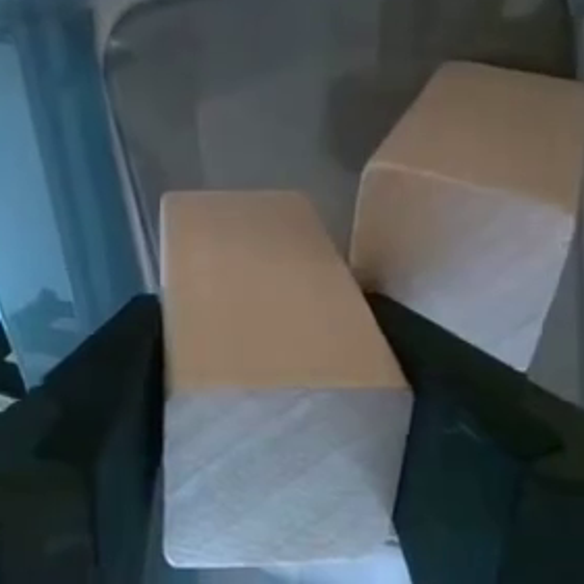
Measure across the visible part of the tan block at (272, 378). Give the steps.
Actual size ≈ 2.7 cm
Edges: (166, 380), (403, 377)
Size in pixels = √((403 - 166)² + (380 - 377)²) = 237 px
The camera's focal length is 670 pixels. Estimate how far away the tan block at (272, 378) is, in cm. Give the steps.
Distance = focal length × actual size / size in pixels = 670 × 2.7 / 237 = 7.6 cm
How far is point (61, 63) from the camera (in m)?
0.183
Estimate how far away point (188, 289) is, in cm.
9.2
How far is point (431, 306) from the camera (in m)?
0.094
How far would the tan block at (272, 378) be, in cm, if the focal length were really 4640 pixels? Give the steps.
Distance = focal length × actual size / size in pixels = 4640 × 2.7 / 237 = 52.9 cm
